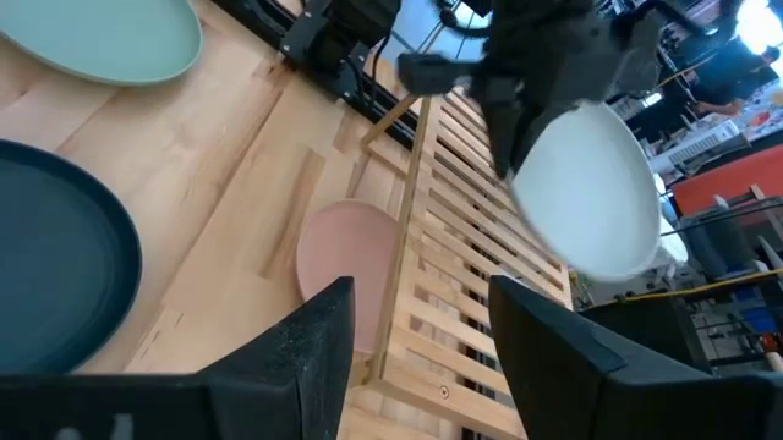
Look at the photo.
Against the dark teal plate @ (69, 238), is the pink plate @ (349, 231) nearer to or farther from the camera? Reply closer or farther.
=> farther
In comparison with the dark teal plate @ (69, 238), is the pink plate @ (349, 231) positioned left or right in the photo?
=> right
